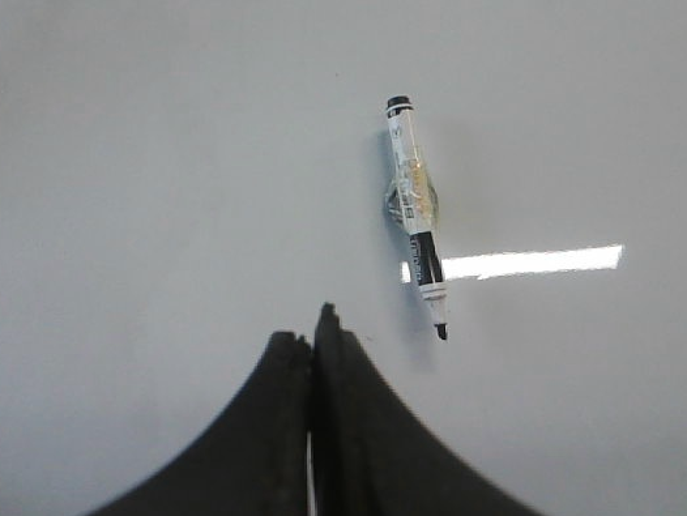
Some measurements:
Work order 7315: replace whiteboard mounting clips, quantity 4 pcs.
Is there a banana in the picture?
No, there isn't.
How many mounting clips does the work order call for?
4 pcs
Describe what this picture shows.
A white and black marker with its tip exposed is stuck to a pale glossy surface, with dark blurry gripper fingers in the foreground.
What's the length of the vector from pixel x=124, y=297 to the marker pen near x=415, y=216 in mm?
173 mm
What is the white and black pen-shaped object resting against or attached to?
It is attached to a pale, shiny, upright-looking surface.
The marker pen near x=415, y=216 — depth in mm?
349 mm
